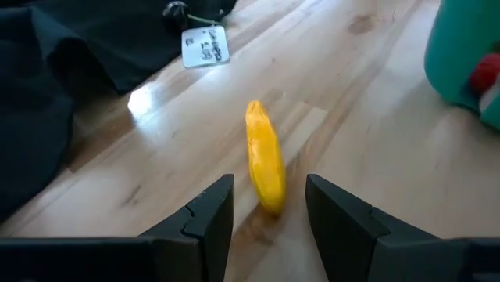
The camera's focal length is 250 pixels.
Q1. I'm about to grab the yellow banana at (x=266, y=167). How wide is it? Report lengths in cm.
A1. Roughly 1.5 centimeters.

